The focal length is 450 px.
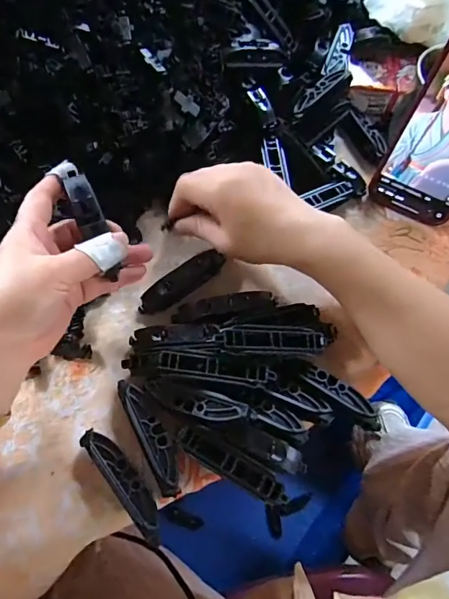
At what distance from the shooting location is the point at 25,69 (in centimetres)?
32.7

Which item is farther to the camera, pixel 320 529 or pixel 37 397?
pixel 320 529

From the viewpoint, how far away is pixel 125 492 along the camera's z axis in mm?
282

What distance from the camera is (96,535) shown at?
290 mm

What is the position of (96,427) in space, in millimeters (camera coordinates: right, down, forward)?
(-89, 88, 312)

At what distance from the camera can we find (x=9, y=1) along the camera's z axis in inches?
12.49

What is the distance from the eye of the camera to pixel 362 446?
2.524 feet

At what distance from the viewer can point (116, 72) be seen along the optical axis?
1.136 feet

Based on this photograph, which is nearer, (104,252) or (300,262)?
(104,252)

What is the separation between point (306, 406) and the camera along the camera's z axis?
0.316m

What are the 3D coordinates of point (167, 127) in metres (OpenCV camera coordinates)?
(-0.047, -0.142, 0.361)

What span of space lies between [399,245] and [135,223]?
0.235 meters

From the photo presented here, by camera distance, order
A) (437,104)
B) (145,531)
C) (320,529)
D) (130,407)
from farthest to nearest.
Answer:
(320,529) → (437,104) → (130,407) → (145,531)

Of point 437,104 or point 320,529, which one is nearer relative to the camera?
point 437,104

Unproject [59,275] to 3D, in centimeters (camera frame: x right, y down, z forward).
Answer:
(-9.7, -1.4, 26.1)

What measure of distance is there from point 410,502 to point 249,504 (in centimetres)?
52.7

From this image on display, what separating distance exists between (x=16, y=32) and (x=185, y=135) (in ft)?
0.476

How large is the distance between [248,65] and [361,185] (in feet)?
0.493

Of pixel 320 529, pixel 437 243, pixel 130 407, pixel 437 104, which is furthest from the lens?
pixel 320 529

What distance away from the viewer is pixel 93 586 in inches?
18.20

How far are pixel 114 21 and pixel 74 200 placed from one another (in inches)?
6.12

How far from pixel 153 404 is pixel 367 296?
6.59 inches

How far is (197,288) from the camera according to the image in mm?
358
